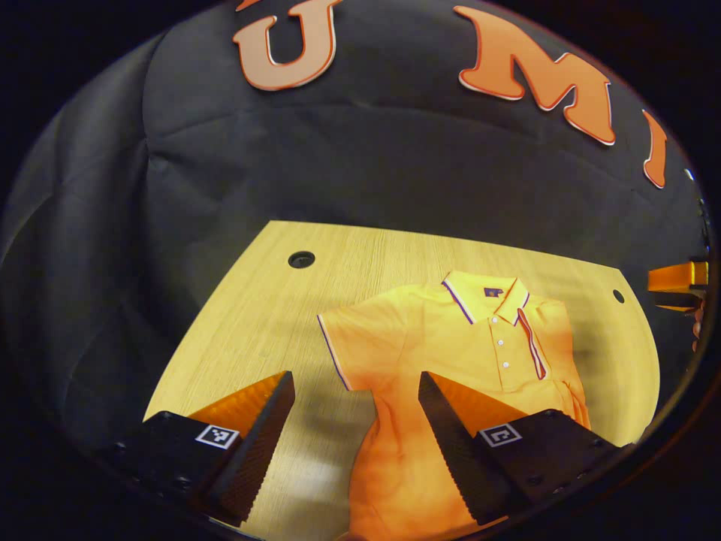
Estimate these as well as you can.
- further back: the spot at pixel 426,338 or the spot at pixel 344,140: The spot at pixel 344,140
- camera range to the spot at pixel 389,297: 16 inches
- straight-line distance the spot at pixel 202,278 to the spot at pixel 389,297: 24 inches
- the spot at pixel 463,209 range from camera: 19 inches
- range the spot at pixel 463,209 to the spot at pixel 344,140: 12 inches
